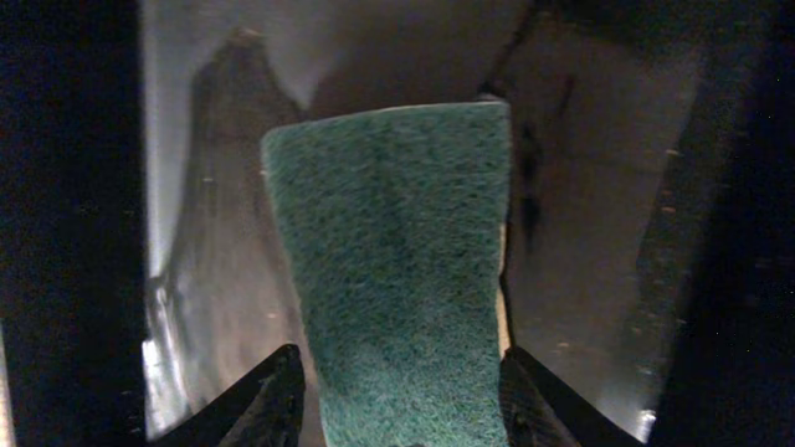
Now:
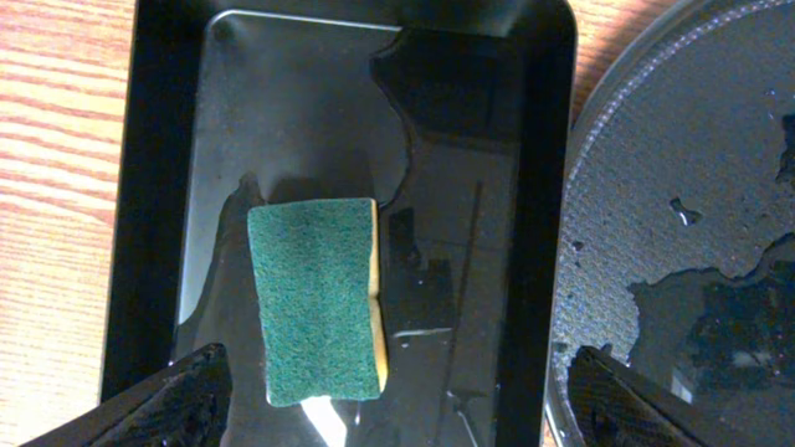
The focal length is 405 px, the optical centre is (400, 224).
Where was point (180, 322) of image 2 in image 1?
[152, 274]
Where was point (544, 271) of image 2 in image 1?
out of view
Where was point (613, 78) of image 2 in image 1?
out of view
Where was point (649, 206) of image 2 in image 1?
out of view
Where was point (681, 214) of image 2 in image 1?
out of view
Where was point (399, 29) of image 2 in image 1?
out of view
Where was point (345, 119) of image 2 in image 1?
out of view
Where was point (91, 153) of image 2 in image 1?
out of view
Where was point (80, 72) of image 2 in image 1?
out of view
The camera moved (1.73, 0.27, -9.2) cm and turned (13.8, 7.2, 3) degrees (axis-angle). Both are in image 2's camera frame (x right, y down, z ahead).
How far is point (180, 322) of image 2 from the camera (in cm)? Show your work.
In image 1: (152, 274)
Lens distortion: small
Without the rotation = (152, 274) rotated by (-13.8, -7.2, -3) degrees = (61, 406)
Disparity in x = 61 - 180 = -119 px
Pixels from centre = 61 - 400 = -339 px
Depth = (focal length * move right - pixels from centre * move ahead) / disparity = (405 * 1.73 - (-339) * (-9.2)) / (-119) = (700.65 - 3118.8) / (-119) = -2418.15 / (-119) = 20.3 cm
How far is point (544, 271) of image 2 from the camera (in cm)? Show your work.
In image 1: out of view, so can't triangulate
Estimated depth ~ 18.5 cm
